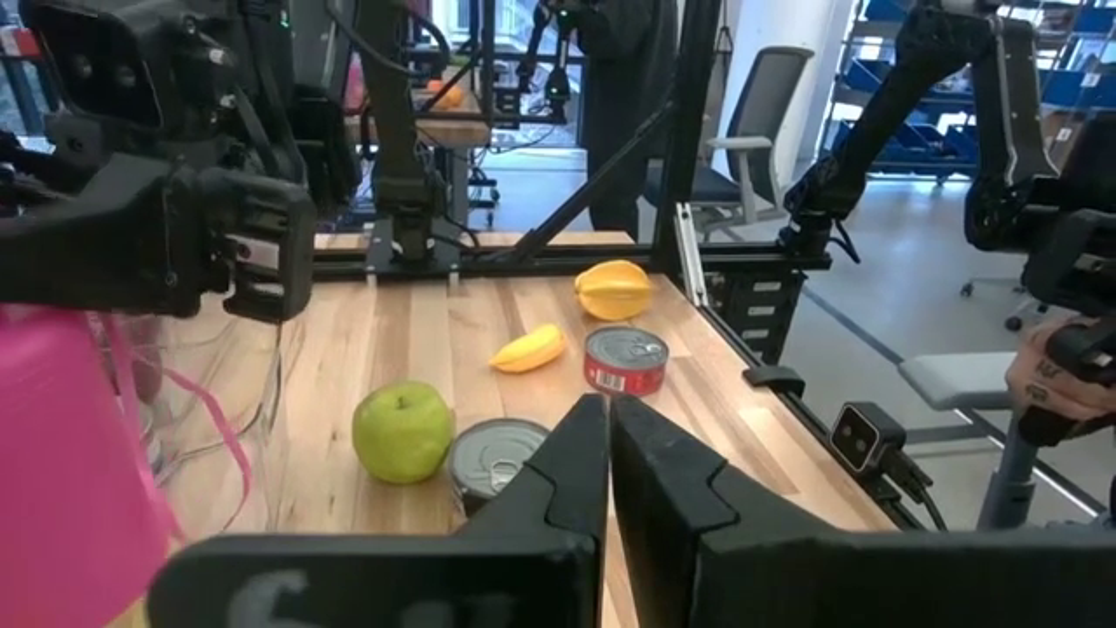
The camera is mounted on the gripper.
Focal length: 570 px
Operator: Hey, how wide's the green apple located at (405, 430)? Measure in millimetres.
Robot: About 72 millimetres across.
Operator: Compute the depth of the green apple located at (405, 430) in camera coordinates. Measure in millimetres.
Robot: It's 403 millimetres away.
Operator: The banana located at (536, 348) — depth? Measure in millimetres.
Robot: It's roughly 576 millimetres from the lens.
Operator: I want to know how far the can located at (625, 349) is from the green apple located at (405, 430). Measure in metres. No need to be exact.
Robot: Somewhere around 0.24 metres.
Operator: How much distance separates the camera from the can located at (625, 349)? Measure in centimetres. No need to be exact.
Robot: 57 centimetres or so.
